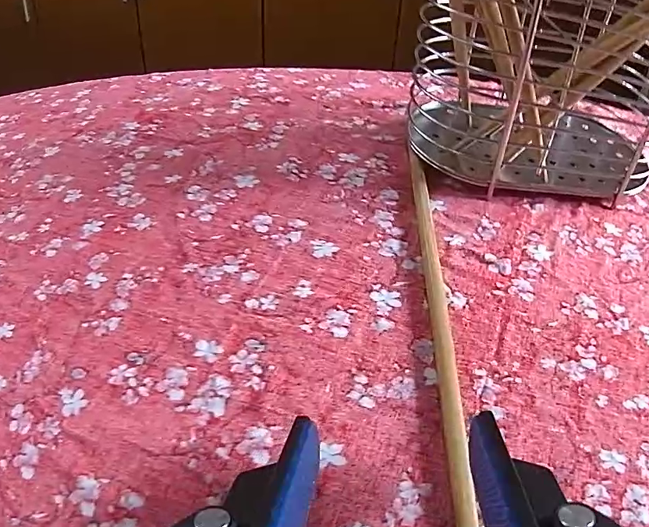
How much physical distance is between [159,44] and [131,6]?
154mm

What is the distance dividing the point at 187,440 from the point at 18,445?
0.211ft

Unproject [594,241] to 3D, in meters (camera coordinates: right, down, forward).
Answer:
(0.127, -0.013, 0.203)

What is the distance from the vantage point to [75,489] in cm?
12.3

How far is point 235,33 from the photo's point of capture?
1249 mm

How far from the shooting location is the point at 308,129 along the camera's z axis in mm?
263

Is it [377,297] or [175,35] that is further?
[175,35]

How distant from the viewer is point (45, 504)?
11.8 centimetres

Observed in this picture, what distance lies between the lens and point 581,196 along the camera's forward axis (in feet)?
0.741

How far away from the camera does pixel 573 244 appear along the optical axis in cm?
20.0

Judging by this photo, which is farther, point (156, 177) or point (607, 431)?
point (156, 177)

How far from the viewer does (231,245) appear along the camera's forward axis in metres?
0.198

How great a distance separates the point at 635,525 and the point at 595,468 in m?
0.024

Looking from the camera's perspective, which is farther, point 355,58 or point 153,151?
point 355,58

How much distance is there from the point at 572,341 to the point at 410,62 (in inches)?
50.74

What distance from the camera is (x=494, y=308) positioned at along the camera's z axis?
0.173 meters

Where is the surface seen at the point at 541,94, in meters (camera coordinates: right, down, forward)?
(0.099, -0.082, 0.201)
